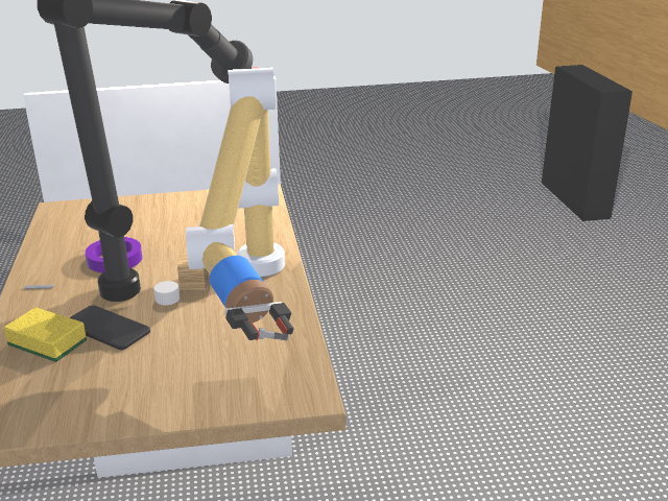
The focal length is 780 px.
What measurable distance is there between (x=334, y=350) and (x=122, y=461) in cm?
89.5

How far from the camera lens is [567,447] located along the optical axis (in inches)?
94.30

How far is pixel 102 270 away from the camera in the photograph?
146.1cm

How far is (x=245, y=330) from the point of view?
1.071 m

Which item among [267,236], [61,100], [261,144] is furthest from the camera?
[61,100]

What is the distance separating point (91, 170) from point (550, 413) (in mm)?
1795

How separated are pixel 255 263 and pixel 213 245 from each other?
242 millimetres

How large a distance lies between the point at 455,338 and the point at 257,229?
165.5 cm

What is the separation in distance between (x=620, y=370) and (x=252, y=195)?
184.4 centimetres

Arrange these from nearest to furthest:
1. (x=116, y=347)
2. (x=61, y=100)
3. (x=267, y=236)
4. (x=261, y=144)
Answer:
(x=116, y=347) < (x=261, y=144) < (x=267, y=236) < (x=61, y=100)

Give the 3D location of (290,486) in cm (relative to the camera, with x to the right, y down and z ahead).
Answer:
(-12.5, 67.9, 224.3)

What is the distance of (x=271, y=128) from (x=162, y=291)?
66.4cm

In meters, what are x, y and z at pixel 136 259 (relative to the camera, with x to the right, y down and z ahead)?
(-0.380, 0.017, 1.485)

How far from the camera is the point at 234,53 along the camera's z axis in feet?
4.735

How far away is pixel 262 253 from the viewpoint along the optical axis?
4.716ft

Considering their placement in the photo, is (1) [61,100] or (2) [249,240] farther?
(1) [61,100]

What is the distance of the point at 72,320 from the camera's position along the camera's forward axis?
1247 mm

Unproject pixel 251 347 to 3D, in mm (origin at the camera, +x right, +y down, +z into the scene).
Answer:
(-132, 154, 1241)

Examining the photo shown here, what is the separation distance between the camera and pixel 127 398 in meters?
1.125

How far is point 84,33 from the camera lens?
3.836 feet

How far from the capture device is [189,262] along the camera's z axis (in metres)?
1.198

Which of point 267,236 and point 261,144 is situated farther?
point 267,236
